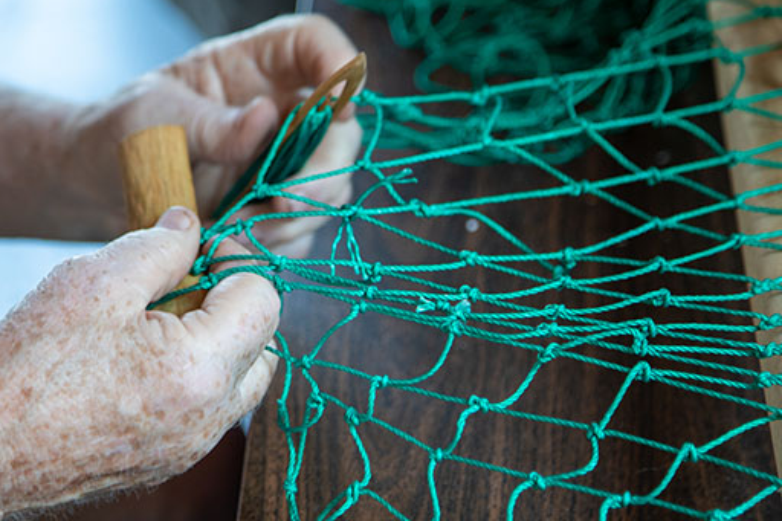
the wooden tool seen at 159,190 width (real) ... 1.5 inches
